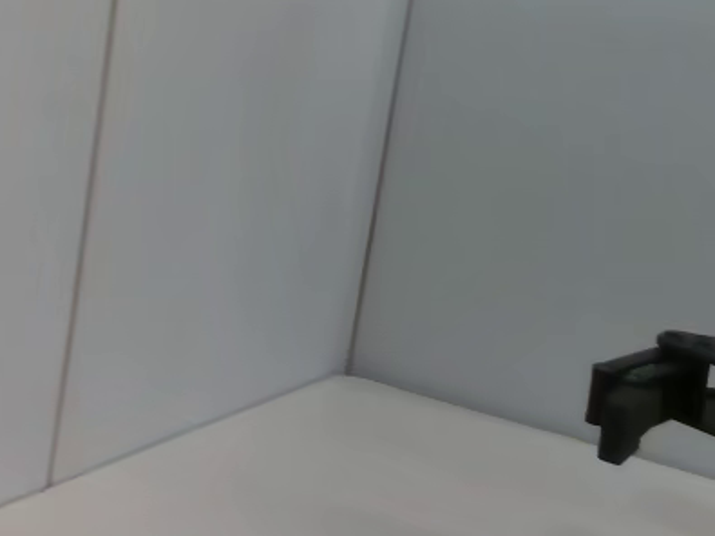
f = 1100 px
Input: Tell me: point 232,189 or point 294,330, which is nearer the camera? Reply in plain English.
Output: Point 232,189 is the nearer one.
Input: Tell me: point 212,442 or point 487,95, which is nearer the camera? Reply in plain English.
Output: Point 212,442 is the nearer one.
Input: Please report the distance between the lens and point 462,482. Reply in plain English.
Output: Estimated at 29.6 inches.
Input: i need the depth for point 183,402
Reply in plain English.
Output: About 29.0 inches.
Input: Please report the distance between the lens and point 104,442. Reply in plain English.
Output: It's 26.2 inches away.
Input: Could you tell me how far apart point 212,442 and point 232,189 really are? Reply in plain English.
Output: roughly 6.7 inches
